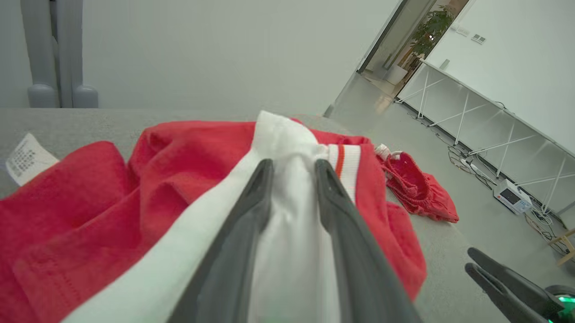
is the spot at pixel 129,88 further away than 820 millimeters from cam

No.

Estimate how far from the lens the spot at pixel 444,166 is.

It's about 223.3 centimeters away.

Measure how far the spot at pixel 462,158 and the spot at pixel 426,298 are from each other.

The distance is about 318.1 centimeters.

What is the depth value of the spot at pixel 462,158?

I'd estimate 268.7 centimeters.

